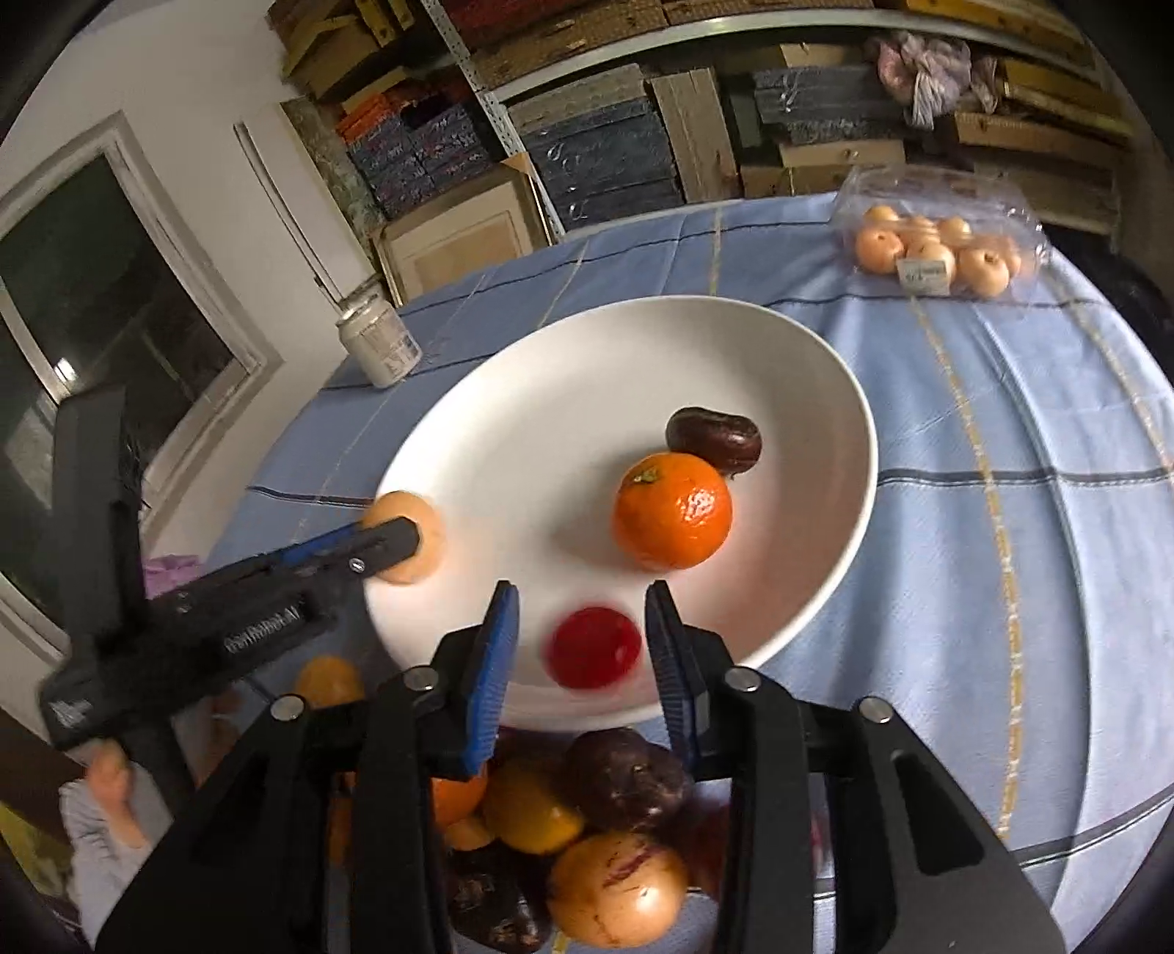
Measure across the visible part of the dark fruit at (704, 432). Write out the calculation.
Actual size ≈ 4.1 cm
Opposite edges: (671, 416), (759, 458)
Apparent size = √((759 − 671)² + (458 − 416)²) = 98 px
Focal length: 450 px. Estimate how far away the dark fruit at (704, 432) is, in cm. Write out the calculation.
Depth = focal length × actual size ÷ apparent size = 450 × 4.1 ÷ 98 = 18.8 cm
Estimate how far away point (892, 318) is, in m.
0.230
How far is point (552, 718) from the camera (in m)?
0.126
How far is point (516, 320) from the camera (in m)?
0.419
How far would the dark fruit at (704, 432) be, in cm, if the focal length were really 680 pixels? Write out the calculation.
Depth = focal length × actual size ÷ apparent size = 680 × 4.1 ÷ 98 = 28.4 cm
